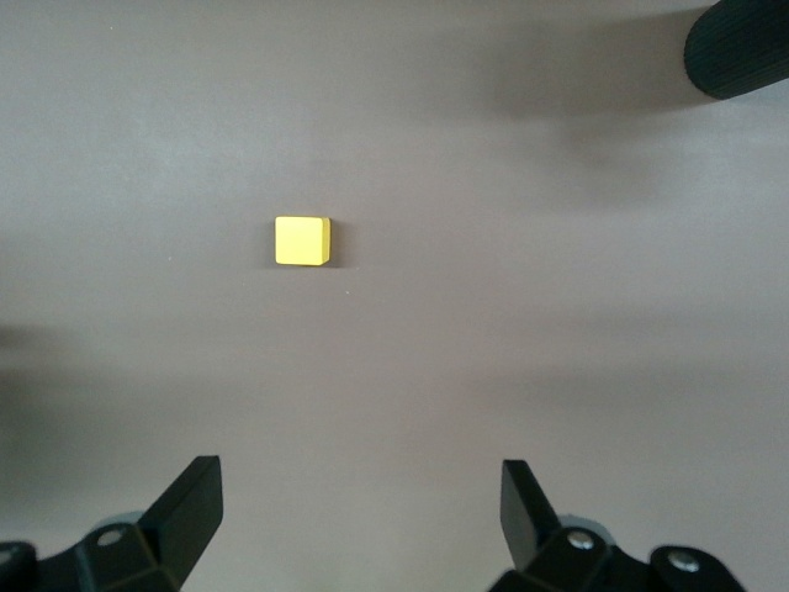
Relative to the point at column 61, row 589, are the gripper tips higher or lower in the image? Higher
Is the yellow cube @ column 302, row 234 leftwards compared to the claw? Yes
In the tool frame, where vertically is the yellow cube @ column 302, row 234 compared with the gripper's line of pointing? Up 8.6 cm
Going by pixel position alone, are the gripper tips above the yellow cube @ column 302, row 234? No
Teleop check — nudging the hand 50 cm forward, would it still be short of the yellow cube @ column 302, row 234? No
